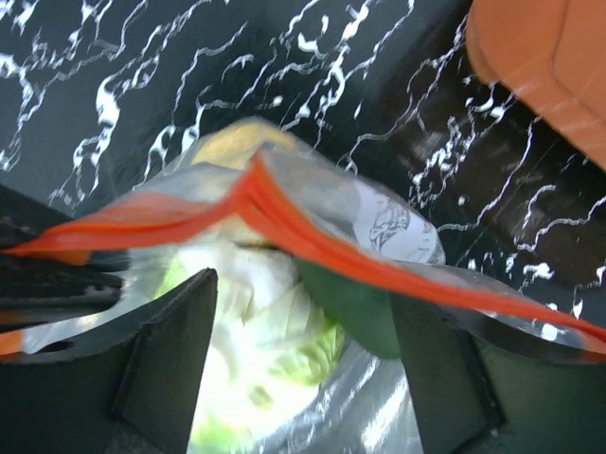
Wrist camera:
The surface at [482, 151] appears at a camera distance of 27.8 centimeters.
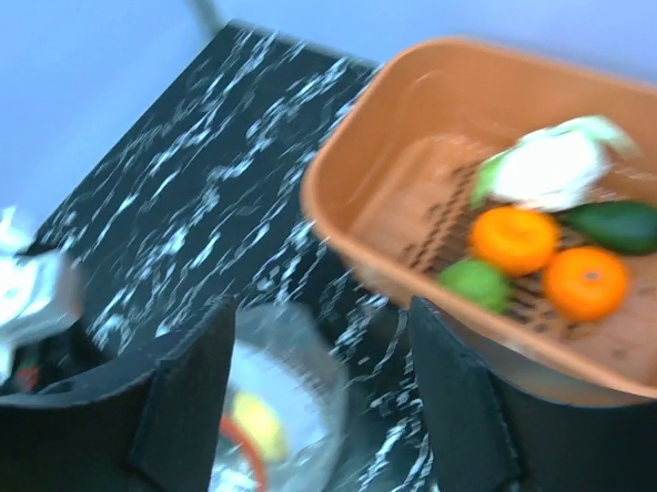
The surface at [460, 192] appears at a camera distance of 55.1 centimeters.
